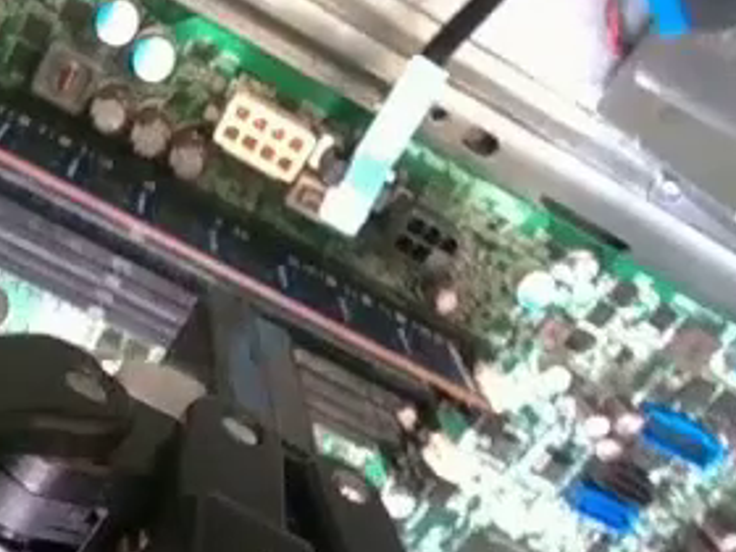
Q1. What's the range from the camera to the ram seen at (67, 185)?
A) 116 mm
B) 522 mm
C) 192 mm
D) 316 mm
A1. C

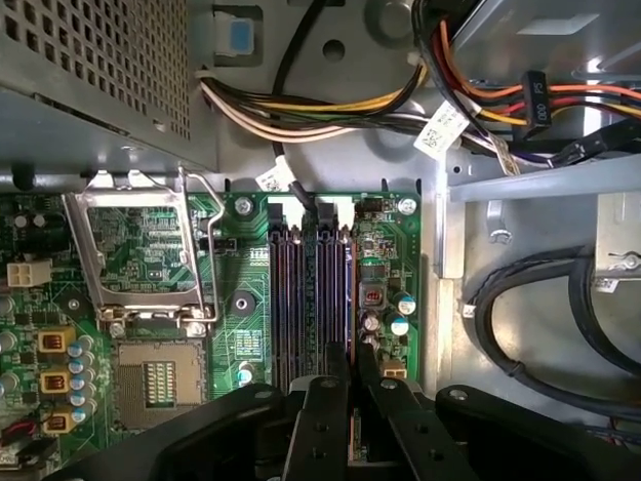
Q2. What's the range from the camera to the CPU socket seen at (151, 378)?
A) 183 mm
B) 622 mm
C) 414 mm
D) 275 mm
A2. A

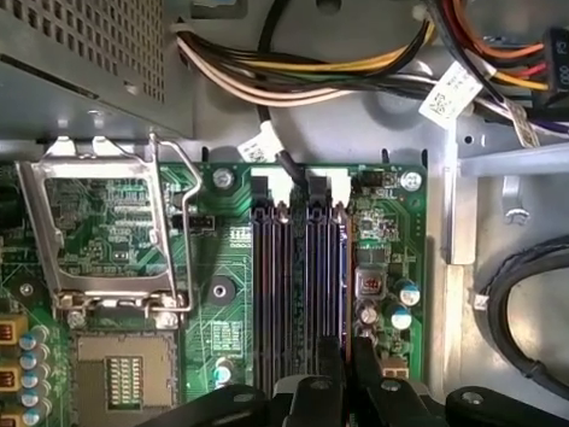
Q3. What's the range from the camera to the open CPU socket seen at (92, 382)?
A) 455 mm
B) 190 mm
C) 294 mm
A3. B

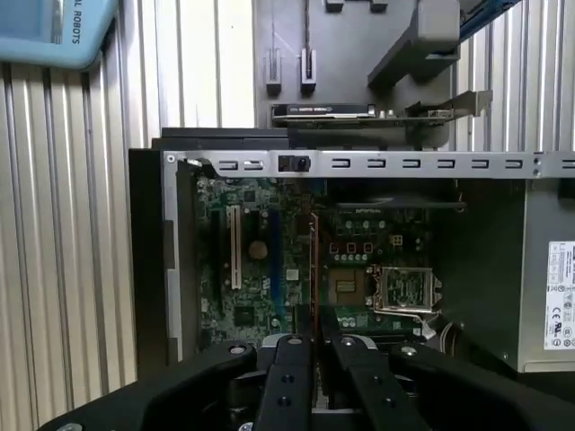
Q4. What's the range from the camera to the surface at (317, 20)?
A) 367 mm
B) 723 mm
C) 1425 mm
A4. A

